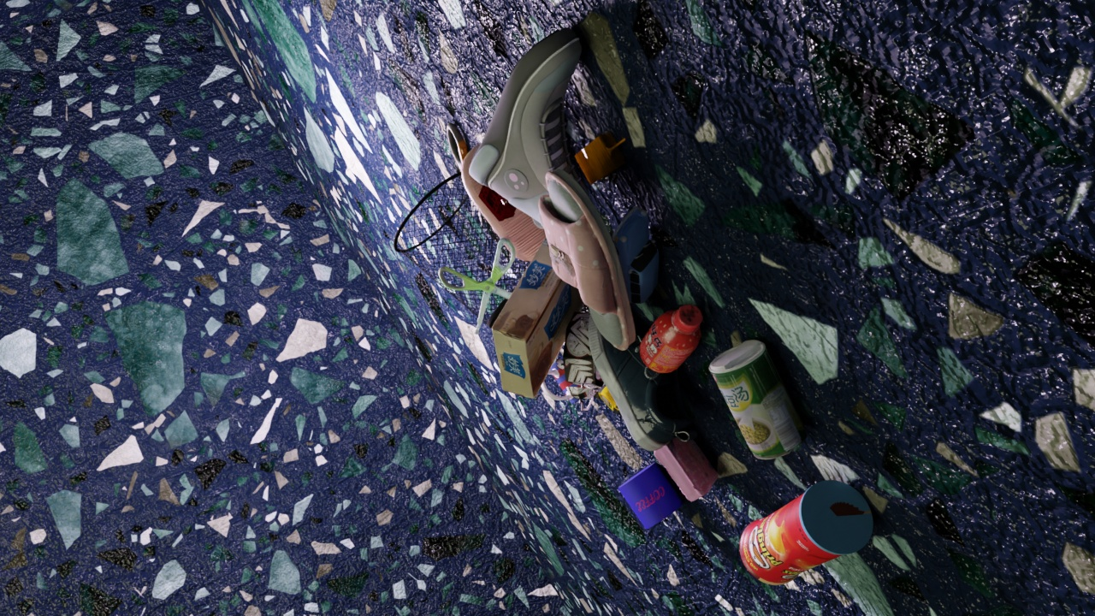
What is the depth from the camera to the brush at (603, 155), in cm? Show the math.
Edge pixels: (579, 167), (626, 138)
True size across the view ~ 6.6 cm
Apparent size = sqrt((626 - 579)**2 + (167 - 138)**2) = 55 px
Focal length ~ 780 px
Depth = focal length * true size / apparent size = 780 * 6.6 / 55 = 93.6 cm
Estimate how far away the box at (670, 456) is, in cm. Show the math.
Edge pixels: (606, 386), (701, 497)
True size across the view ~ 22.3 cm
Apparent size = sqrt((701 - 606)**2 + (497 - 386)**2) = 146 px
Depth = focal length * true size / apparent size = 780 * 22.3 / 146 = 119.1 cm
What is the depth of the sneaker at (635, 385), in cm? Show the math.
Edge pixels: (592, 321), (658, 448)
True size across the view ~ 20.1 cm
Apparent size = sqrt((658 - 592)**2 + (448 - 321)**2) = 143 px
Depth = focal length * true size / apparent size = 780 * 20.1 / 143 = 109.6 cm
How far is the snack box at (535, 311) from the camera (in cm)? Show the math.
Edge pixels: (545, 243), (529, 398)
True size across the view ~ 22.9 cm
Apparent size = sqrt((545 - 529)**2 + (398 - 243)**2) = 156 px
Depth = focal length * true size / apparent size = 780 * 22.9 / 156 = 114.5 cm
